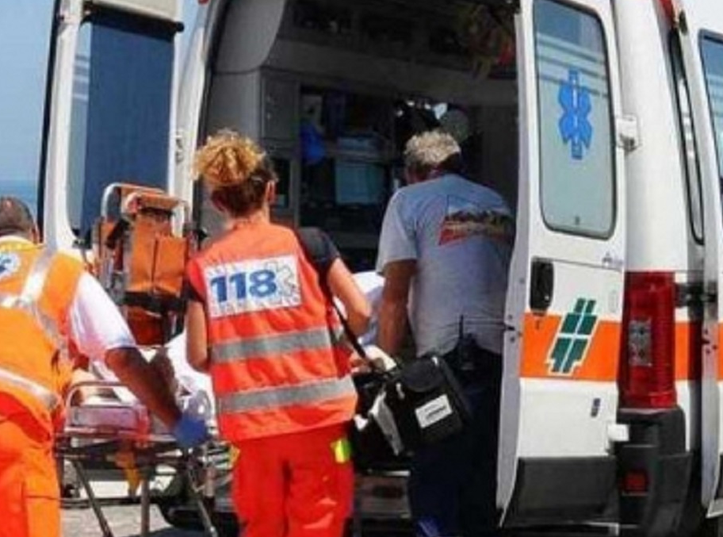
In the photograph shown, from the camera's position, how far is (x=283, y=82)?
25.9 ft

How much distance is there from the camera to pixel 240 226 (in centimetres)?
589

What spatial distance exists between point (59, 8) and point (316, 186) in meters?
1.84

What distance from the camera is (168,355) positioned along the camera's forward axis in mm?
6089

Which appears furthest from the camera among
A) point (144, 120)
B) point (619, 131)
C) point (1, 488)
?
point (144, 120)

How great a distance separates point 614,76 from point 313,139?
2.34 meters

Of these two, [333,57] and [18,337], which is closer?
[18,337]

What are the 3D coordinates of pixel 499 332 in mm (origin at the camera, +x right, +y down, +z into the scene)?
(448, 208, 6248)

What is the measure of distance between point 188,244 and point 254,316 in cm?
129

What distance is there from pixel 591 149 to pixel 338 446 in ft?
4.02

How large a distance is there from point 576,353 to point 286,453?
37.9 inches

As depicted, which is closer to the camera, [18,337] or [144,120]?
[18,337]

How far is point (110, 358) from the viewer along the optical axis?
5464mm

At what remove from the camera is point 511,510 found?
228 inches

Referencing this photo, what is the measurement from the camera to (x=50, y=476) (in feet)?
17.3

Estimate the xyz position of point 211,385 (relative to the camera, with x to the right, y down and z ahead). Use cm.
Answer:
(-46, 36, 595)

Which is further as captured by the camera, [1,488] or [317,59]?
[317,59]

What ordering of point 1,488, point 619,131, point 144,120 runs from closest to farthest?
point 1,488 < point 619,131 < point 144,120

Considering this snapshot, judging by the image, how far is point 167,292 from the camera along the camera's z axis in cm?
688

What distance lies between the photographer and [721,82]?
21.5ft

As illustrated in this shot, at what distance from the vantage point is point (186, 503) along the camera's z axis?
676 centimetres

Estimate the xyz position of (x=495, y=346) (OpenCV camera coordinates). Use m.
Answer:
(0.43, 0.25, 6.24)

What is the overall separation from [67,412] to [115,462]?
9.8 inches
